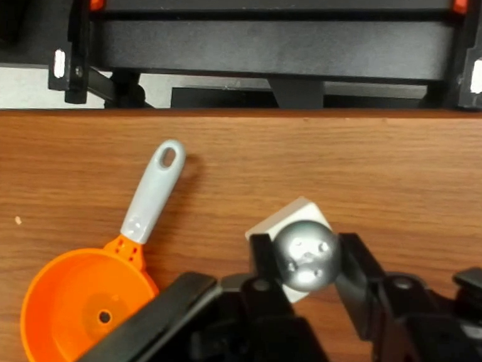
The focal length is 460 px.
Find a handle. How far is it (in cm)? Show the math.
Position in the image: (160, 178)
Edges: (139, 183), (167, 197)
Span in the image = √((167 - 139)² + (197 - 183)²) = 31 px
Real span ≈ 1.8 cm
Distance = focal length × real span / span in the image = 460 × 1.8 / 31 = 26.7 cm
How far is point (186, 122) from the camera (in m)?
0.293
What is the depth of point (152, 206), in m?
0.270
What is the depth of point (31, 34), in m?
0.368
